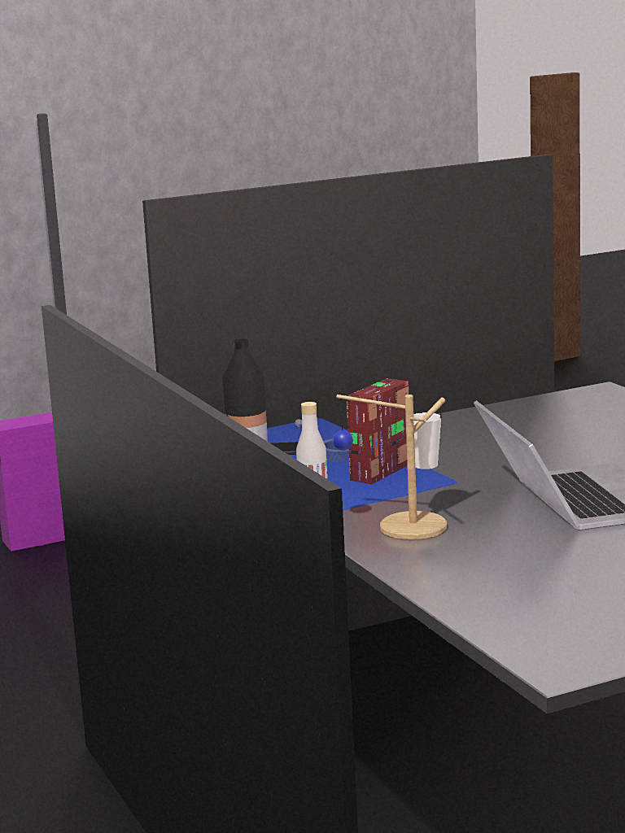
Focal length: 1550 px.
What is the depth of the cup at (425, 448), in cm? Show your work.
True size ≈ 10.3 cm
Edges: (424, 469), (428, 419)
Apparent size = √((428 - 424)² + (469 - 419)²) = 50 px
Distance = focal length · true size / apparent size = 1550 · 10.3 / 50 = 319.3 cm
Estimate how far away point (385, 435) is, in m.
3.323
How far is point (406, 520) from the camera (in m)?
3.046
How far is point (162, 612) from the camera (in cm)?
286.7
